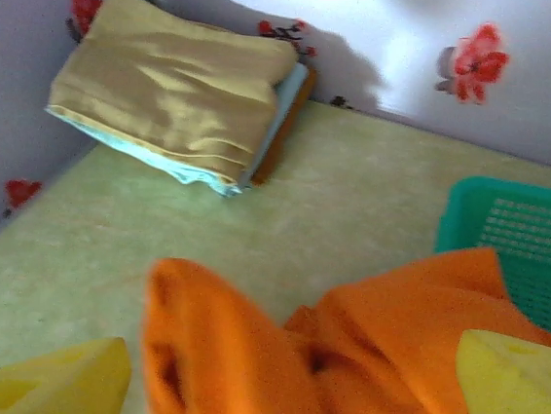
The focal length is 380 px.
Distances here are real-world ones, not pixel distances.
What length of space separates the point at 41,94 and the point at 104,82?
17.4 centimetres

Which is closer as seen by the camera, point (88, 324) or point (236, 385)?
point (236, 385)

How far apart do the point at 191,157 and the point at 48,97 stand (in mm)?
344

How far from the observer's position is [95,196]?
0.618 m

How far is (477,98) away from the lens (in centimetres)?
52.9

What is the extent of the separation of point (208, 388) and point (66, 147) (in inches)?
24.84

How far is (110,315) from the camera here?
0.490 m

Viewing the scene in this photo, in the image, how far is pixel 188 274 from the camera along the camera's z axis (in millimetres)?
270

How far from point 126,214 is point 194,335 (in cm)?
37.4

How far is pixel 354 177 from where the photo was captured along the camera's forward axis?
561mm

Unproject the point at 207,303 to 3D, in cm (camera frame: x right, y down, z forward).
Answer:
(-4.8, 6.8, 27.0)

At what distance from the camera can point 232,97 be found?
1.763ft

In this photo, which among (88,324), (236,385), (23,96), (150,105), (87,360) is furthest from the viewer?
(23,96)

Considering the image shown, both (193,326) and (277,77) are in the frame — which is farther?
(277,77)

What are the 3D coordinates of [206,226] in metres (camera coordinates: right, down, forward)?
(-0.098, 0.028, 0.549)

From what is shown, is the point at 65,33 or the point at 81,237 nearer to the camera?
the point at 81,237

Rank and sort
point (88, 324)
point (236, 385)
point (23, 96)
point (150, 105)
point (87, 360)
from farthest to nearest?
point (23, 96)
point (150, 105)
point (88, 324)
point (236, 385)
point (87, 360)

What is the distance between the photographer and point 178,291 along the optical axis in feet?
0.873

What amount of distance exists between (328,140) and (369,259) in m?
0.221

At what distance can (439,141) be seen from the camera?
0.577 metres

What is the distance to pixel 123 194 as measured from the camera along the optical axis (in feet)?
2.004

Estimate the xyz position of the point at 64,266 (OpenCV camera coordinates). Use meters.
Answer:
(-0.300, 0.085, 0.545)

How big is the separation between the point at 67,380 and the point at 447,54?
568mm
